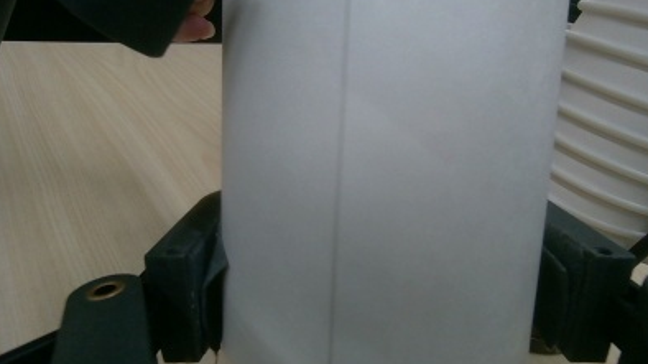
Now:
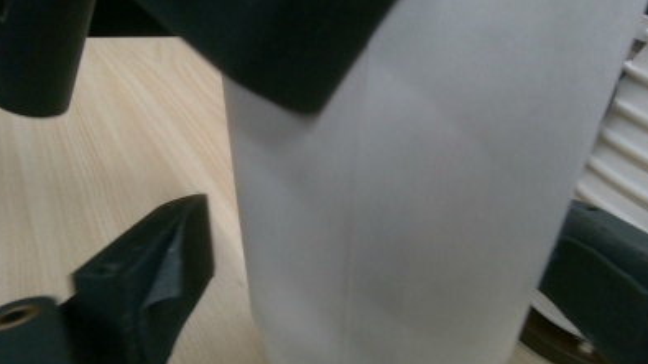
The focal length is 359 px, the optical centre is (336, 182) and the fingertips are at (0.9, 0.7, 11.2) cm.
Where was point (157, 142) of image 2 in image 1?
[116, 143]
